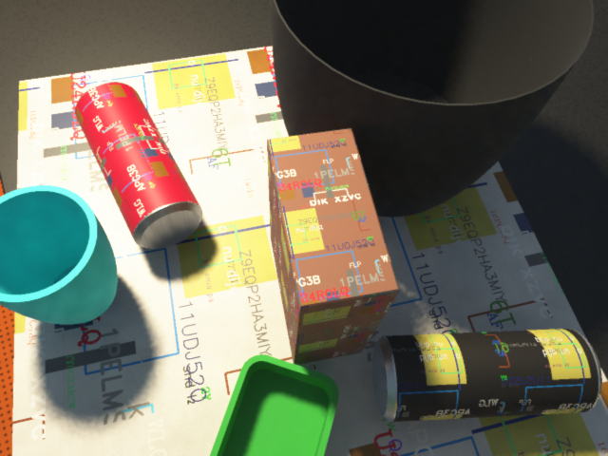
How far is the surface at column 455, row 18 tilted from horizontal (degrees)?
83

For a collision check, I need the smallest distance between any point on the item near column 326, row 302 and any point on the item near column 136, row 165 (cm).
5.1

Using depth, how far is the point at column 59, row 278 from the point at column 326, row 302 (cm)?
23.2

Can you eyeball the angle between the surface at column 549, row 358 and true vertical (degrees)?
84

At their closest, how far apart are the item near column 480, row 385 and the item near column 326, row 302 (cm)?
0.6

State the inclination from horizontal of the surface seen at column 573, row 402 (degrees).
57

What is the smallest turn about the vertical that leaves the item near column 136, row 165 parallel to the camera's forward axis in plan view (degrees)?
35

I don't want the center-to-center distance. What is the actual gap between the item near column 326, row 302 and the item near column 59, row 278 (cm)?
10.5

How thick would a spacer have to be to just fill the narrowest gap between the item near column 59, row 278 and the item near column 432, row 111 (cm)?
14.1

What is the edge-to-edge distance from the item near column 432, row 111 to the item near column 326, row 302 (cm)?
0.5

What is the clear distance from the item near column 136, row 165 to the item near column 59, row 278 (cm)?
1.6

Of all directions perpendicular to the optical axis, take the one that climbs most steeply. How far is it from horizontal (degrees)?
27

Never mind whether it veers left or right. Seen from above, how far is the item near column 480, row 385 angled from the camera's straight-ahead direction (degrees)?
82

